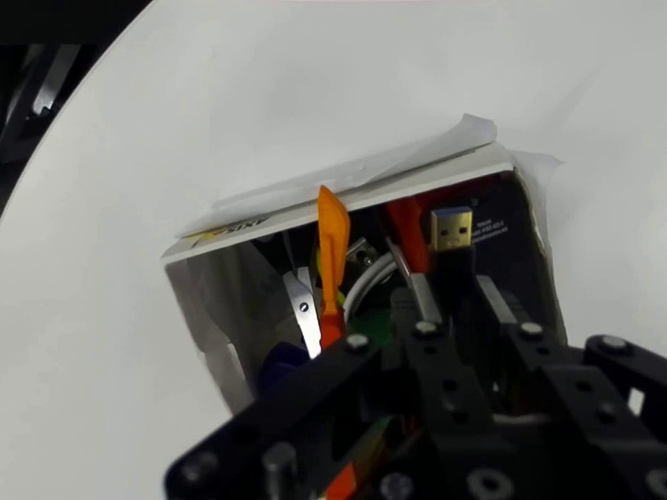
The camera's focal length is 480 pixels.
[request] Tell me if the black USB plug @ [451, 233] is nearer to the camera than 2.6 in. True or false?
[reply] false
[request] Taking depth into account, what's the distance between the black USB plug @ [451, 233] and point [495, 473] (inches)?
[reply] approximately 3.8 in
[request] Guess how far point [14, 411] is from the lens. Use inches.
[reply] approximately 16.1 in
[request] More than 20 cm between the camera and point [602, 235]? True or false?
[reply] true
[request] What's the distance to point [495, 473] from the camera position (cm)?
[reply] approximately 7.1 cm
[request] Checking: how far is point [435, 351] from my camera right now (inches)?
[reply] approximately 4.4 in
